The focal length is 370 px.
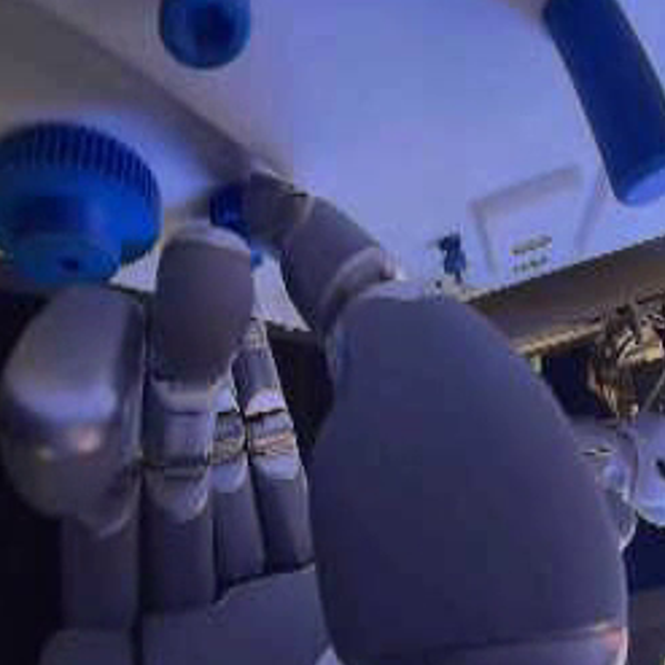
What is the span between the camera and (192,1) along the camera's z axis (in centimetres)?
3.8

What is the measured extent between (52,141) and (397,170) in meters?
0.11

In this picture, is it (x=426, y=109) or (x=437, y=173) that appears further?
(x=437, y=173)

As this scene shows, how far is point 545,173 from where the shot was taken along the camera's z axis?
5.44 inches

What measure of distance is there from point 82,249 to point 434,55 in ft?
0.34

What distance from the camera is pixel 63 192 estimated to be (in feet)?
0.27

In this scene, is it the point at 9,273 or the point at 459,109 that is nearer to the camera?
the point at 459,109

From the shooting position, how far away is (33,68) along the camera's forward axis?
0.06 metres

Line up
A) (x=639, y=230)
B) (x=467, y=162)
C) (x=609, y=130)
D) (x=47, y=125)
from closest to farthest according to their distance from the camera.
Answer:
1. (x=609, y=130)
2. (x=47, y=125)
3. (x=467, y=162)
4. (x=639, y=230)

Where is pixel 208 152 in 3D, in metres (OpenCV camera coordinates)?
(-0.037, -0.044, 0.101)

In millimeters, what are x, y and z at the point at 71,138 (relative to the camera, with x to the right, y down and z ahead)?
(-69, -42, 77)

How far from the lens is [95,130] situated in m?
0.08

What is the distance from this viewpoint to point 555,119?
0.10 m

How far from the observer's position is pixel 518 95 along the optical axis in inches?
3.47

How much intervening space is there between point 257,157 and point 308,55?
0.04 meters

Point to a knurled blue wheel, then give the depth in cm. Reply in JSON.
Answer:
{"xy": [65, 197], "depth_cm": 8.4}

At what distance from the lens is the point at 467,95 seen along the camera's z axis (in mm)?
89
